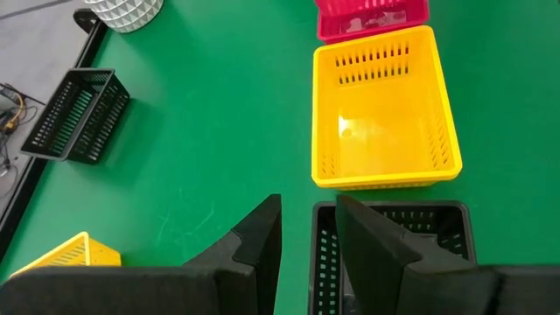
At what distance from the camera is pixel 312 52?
1.274ft

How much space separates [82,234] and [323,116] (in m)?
0.290

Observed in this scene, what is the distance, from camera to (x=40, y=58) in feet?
8.238

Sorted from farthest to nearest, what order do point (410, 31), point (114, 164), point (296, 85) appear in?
point (114, 164) → point (296, 85) → point (410, 31)

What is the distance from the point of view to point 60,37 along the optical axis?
2543 mm

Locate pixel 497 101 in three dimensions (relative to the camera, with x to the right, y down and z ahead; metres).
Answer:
(0.217, -0.060, 0.283)

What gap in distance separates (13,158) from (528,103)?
8.784 ft

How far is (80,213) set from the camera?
404 millimetres

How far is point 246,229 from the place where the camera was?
2.96 inches

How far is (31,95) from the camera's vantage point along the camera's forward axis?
231.6cm

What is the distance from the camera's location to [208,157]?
37.1 centimetres

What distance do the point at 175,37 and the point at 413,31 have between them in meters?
0.405

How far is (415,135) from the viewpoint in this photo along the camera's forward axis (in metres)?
0.291

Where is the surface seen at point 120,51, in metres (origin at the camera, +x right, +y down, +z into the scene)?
(-0.314, -0.211, 0.544)

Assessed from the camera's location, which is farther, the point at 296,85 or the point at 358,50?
the point at 296,85

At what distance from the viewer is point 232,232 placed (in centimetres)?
7.5

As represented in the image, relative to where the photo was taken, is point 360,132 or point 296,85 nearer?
point 360,132

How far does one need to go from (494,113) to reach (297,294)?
0.264 metres

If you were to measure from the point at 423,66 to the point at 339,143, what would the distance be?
0.114 metres

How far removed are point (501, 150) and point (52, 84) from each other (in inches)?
116.20

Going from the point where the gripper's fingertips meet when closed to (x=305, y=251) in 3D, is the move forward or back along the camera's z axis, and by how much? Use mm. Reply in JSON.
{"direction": "forward", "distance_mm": 175}

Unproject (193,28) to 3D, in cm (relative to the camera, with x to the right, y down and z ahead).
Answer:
(-15.7, -23.3, 49.7)

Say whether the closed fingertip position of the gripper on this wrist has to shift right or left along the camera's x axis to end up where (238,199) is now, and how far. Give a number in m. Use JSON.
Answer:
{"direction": "left", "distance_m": 0.062}

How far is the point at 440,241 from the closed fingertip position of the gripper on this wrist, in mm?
192

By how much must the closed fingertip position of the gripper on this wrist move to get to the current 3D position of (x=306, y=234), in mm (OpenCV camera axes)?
(15, 57, 182)

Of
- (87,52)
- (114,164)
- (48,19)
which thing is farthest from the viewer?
(48,19)

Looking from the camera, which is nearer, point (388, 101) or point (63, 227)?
point (388, 101)
